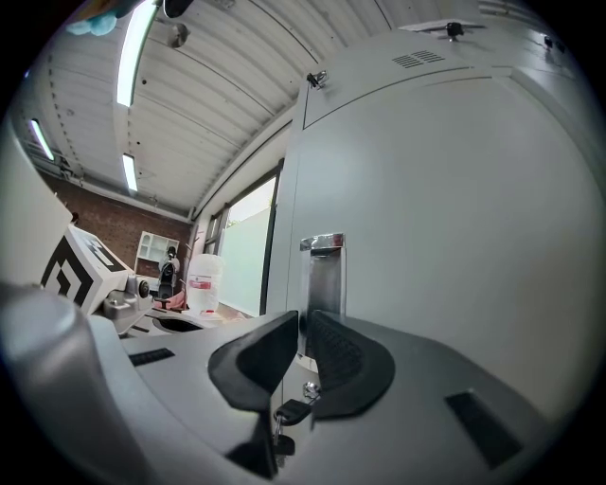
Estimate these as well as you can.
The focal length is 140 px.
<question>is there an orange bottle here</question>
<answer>No.</answer>
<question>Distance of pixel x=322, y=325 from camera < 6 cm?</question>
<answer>No.</answer>
